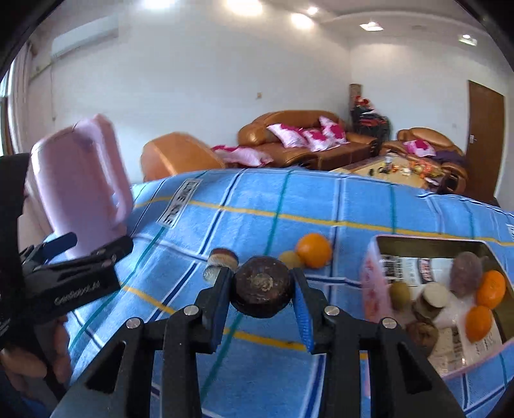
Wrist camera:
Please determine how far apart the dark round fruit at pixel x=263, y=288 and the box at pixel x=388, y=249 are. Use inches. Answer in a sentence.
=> The 3D distance between the dark round fruit at pixel x=263, y=288 and the box at pixel x=388, y=249 comes to 6.4 inches.
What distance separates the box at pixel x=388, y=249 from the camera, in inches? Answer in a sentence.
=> Measured from the camera, the box at pixel x=388, y=249 is 7.2 inches away.
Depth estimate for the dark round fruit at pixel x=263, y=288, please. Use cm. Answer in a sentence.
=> The dark round fruit at pixel x=263, y=288 appears at a camera distance of 10.1 centimetres.
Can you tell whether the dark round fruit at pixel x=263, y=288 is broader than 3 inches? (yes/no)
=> No.
